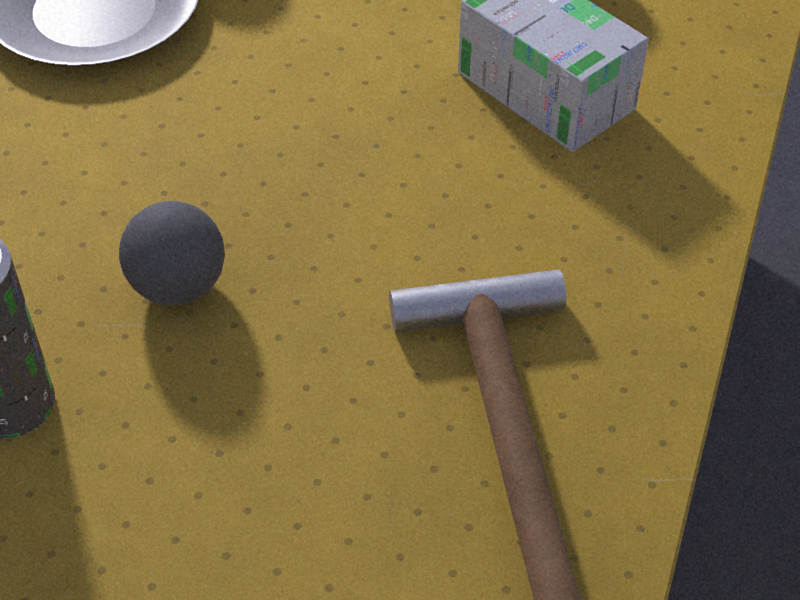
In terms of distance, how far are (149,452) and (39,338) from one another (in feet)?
0.39

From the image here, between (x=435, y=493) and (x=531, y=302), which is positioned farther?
(x=531, y=302)

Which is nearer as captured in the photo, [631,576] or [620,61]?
[631,576]

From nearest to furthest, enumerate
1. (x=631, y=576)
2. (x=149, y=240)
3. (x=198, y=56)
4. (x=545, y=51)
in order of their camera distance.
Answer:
(x=631, y=576)
(x=149, y=240)
(x=545, y=51)
(x=198, y=56)

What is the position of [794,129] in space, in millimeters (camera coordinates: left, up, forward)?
(-594, 257, 2045)

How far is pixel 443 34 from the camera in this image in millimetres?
1061

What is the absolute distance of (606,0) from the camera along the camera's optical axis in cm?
108.9

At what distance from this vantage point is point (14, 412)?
2.605 feet

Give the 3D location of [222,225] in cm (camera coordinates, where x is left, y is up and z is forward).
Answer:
(12.1, 5.1, 92.9)

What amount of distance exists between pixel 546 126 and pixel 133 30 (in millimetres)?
333

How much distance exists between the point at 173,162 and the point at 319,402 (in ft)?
0.78

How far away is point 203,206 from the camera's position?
94.0cm

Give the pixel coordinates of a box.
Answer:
[553,63]

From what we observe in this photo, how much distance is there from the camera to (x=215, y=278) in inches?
33.93

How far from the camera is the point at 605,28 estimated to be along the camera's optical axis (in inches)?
37.79

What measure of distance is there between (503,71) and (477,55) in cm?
2.7

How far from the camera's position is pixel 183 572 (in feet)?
2.49

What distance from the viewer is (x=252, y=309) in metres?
0.88
